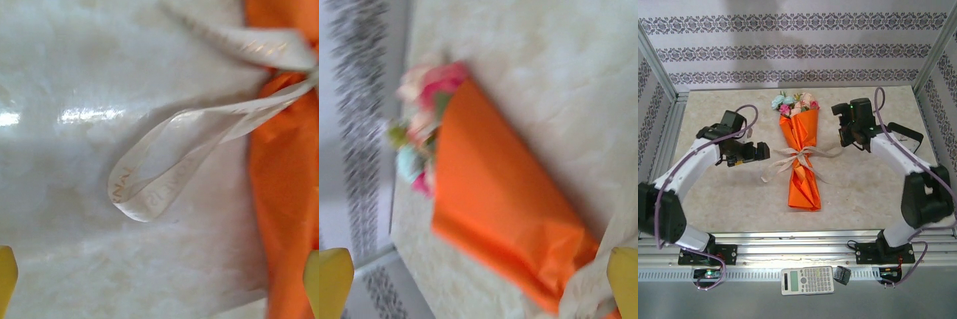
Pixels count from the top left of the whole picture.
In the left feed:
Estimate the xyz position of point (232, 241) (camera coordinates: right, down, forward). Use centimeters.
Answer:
(7.0, 7.8, 27.5)

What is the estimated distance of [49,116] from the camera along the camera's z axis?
0.639 feet

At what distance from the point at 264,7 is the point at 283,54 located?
42 millimetres

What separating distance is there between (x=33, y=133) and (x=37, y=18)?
7.3cm

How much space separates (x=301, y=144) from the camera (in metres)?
0.216

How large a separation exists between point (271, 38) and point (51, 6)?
0.145 metres

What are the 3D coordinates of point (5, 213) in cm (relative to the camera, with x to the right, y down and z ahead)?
(-10.5, 3.7, 19.6)

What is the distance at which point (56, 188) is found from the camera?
0.206 m

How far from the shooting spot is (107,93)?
20.6 centimetres

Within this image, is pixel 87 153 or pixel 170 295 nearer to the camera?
pixel 87 153

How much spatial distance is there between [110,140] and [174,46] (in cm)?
8.6

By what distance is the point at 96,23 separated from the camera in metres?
0.195

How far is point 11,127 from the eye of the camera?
18.8cm

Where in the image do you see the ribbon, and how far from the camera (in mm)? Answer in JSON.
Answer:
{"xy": [222, 121], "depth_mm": 240}

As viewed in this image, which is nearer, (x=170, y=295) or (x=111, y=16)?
(x=111, y=16)

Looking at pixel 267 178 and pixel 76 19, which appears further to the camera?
pixel 267 178

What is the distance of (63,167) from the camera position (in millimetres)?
205

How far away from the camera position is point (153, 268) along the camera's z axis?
0.815 feet
